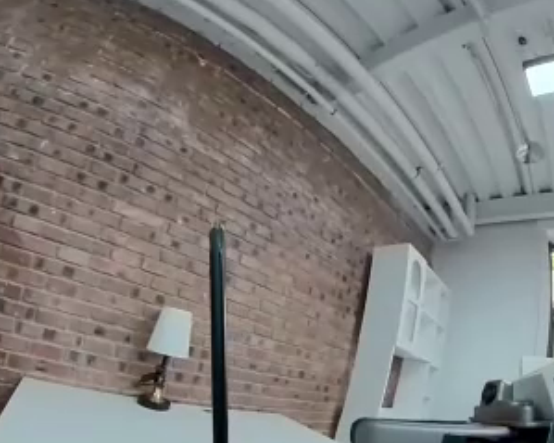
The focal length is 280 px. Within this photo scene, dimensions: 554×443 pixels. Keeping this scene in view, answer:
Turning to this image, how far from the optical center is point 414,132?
1.917 metres

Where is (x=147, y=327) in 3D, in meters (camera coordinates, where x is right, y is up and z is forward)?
(-0.505, -0.397, 0.959)

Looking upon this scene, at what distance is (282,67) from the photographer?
5.380 feet

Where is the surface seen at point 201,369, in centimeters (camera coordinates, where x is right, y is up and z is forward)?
(-31.8, -63.4, 106.1)

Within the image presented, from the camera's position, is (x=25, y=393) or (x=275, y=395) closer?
(x=25, y=393)

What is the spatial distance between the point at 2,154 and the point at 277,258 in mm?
1312

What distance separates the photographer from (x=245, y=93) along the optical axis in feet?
5.366

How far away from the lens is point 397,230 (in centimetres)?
254.7

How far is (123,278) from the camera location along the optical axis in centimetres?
94.8

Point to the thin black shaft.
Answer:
(217, 345)

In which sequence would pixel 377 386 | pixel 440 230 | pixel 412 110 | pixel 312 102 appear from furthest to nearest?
pixel 440 230, pixel 412 110, pixel 312 102, pixel 377 386

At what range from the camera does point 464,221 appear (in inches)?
101.11

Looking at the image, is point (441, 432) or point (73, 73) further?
point (73, 73)

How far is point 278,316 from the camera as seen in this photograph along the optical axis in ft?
4.671

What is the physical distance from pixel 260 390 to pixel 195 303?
59.1 centimetres

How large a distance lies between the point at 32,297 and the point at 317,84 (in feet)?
6.136

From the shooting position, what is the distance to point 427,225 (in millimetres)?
2968

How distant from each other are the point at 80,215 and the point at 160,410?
2.610 ft
